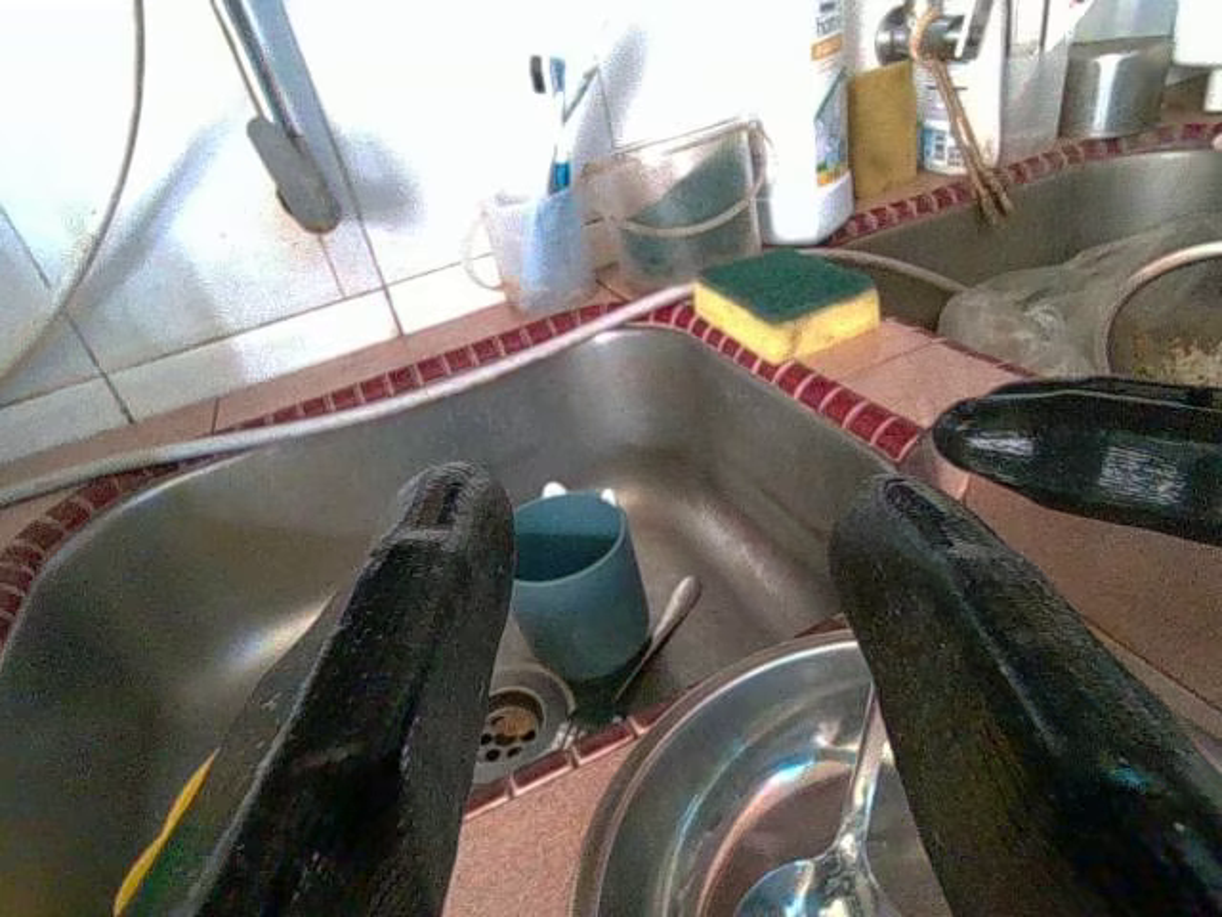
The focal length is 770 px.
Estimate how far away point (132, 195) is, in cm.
46.3
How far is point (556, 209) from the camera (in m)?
0.507
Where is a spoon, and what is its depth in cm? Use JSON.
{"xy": [833, 883], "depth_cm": 17.5}
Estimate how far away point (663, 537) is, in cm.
54.0
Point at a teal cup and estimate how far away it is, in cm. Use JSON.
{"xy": [579, 591], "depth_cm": 41.0}
